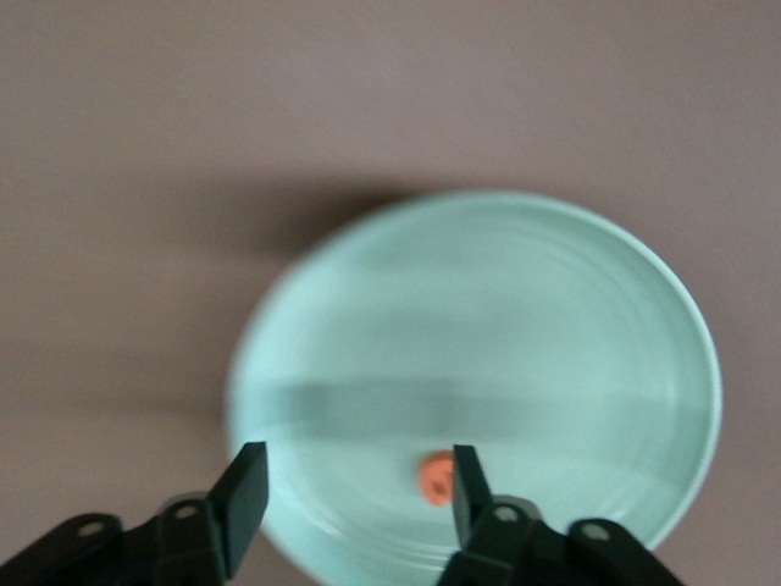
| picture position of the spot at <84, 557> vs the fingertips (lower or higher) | Lower. |
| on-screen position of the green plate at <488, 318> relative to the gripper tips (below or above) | Above. |
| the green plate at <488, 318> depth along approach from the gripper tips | 1.7 in. |
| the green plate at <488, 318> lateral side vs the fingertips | Right. |
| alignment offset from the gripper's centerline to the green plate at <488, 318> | Right: 2.0 in, up: 1.8 in. |
